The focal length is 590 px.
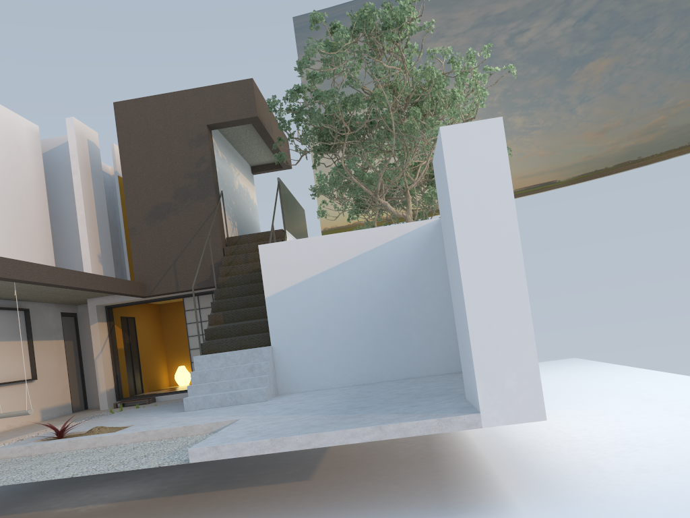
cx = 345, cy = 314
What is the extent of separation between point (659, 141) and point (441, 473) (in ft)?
54.1

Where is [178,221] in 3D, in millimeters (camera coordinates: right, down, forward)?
(-3136, -1761, 11186)

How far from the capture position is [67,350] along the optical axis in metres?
12.0

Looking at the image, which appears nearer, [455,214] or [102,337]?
[455,214]

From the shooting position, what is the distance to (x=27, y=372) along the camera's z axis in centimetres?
1052

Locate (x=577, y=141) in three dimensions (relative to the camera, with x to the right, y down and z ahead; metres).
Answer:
(7.75, -5.76, 19.80)

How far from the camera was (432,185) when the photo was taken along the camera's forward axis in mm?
16852

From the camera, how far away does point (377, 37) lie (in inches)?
337

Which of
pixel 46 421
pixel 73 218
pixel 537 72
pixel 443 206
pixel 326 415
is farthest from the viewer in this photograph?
pixel 537 72

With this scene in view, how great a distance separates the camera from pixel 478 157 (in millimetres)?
4616

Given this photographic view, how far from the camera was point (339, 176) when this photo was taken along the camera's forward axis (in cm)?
1199

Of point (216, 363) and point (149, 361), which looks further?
point (149, 361)

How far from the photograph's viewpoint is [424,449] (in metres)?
7.18

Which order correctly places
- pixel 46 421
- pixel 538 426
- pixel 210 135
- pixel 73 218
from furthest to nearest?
pixel 73 218 → pixel 210 135 → pixel 46 421 → pixel 538 426

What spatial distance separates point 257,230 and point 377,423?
10.3 m

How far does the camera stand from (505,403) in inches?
179

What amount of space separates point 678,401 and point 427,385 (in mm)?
3630

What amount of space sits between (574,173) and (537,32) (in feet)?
16.6

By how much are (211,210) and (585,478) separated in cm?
829

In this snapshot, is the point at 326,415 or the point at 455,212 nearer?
the point at 455,212

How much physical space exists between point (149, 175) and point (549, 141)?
1438cm

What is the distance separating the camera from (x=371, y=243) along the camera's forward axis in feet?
28.6

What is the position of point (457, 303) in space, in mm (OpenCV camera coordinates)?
(970, -98, 5111)
